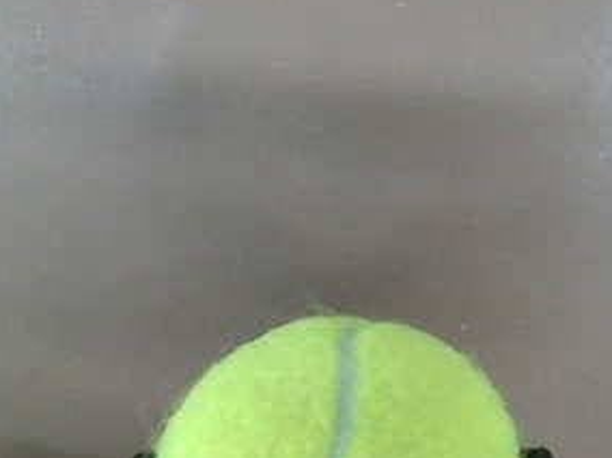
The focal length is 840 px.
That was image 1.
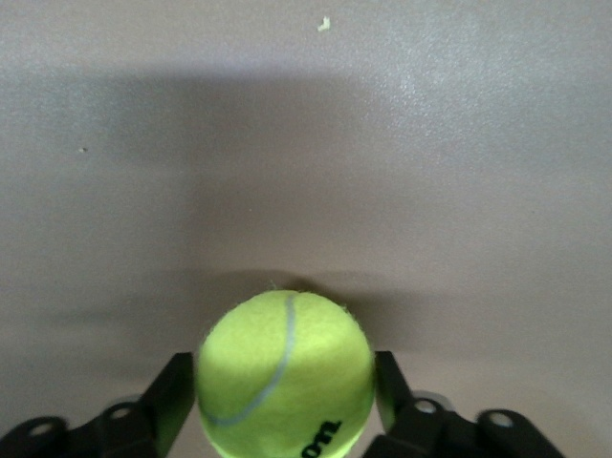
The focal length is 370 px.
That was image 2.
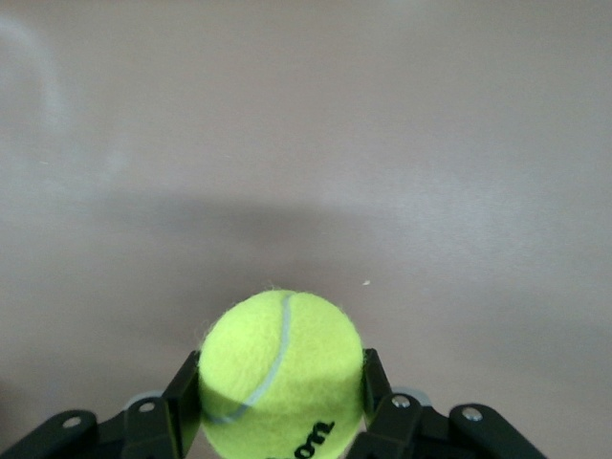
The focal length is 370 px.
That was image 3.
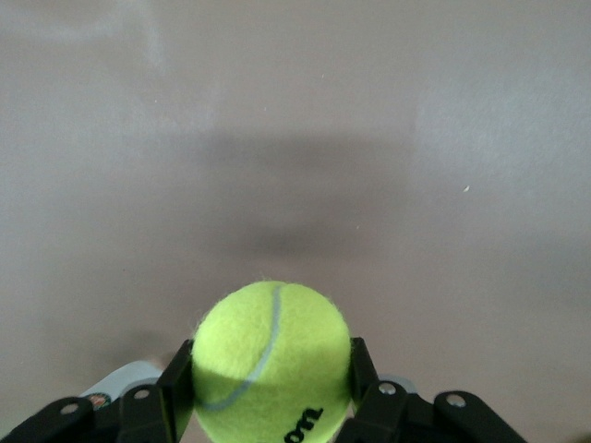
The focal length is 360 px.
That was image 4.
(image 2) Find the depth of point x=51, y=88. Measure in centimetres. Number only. 14.1
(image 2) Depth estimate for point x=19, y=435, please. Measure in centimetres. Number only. 9.7
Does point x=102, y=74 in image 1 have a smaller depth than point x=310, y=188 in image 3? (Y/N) N
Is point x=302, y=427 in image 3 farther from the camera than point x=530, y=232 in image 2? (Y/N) N
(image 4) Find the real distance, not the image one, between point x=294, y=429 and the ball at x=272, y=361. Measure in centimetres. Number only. 2.4
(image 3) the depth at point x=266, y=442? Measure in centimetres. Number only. 12.2
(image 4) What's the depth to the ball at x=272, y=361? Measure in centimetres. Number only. 12.5
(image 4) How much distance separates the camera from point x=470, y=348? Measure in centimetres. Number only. 35.8
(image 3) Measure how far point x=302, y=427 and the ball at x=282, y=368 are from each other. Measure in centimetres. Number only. 2.0
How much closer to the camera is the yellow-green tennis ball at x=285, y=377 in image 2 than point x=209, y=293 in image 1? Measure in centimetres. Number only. 30.9
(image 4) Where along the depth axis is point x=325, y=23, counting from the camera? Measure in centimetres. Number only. 33.4
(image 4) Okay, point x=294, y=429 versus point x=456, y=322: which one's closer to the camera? point x=294, y=429
